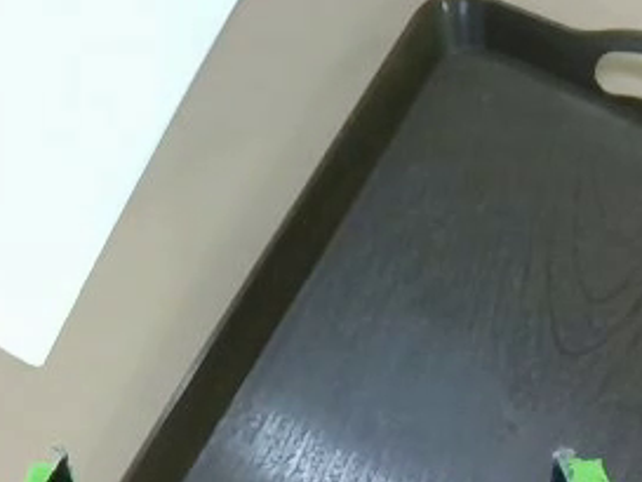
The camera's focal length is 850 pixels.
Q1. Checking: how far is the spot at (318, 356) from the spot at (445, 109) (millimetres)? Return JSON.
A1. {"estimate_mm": 151}

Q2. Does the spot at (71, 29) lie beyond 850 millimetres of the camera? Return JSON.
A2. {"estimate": false}

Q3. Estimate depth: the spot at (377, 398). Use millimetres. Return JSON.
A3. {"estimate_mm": 411}

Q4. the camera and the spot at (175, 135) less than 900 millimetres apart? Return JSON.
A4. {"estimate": true}

